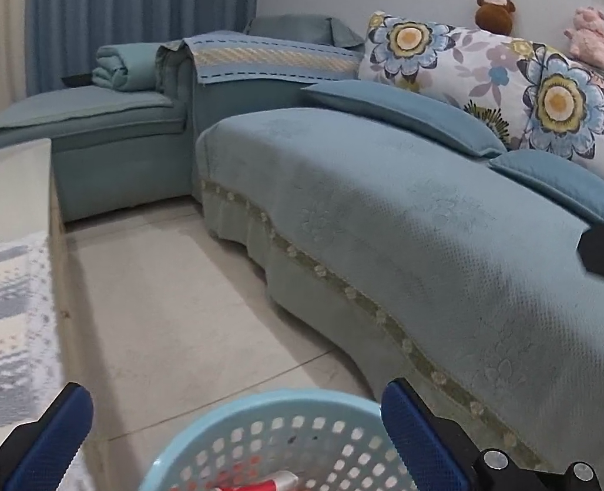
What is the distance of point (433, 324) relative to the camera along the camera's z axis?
1.752ft

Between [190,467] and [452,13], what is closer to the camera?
[190,467]

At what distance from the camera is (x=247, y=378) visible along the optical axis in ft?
2.362

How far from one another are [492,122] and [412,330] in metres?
0.716

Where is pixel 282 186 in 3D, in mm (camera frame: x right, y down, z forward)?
(-41, -131, 790)

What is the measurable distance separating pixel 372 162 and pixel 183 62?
2.735 ft

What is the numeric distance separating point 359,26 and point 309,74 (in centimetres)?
69.9

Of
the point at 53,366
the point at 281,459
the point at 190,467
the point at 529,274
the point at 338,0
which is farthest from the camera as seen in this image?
the point at 338,0

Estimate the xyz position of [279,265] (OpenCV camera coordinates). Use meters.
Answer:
(-0.051, 0.046, 0.838)

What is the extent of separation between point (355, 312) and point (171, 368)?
0.403 metres

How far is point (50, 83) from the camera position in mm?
1563

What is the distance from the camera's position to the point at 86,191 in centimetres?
106.6

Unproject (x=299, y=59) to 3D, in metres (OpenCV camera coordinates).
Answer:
(0.015, -0.646, 1.140)

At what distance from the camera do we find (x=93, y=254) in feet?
3.290

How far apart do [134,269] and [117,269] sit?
51 mm

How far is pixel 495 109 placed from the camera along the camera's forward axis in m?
0.898

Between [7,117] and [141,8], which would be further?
[141,8]

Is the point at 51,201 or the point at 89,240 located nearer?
the point at 51,201

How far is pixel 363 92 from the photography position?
40.96 inches

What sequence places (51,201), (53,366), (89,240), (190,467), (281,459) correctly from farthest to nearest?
(89,240)
(51,201)
(281,459)
(190,467)
(53,366)

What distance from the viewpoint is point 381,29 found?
1151 millimetres

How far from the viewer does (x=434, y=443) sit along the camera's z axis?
3.00 inches

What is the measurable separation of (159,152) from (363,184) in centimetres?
84.0
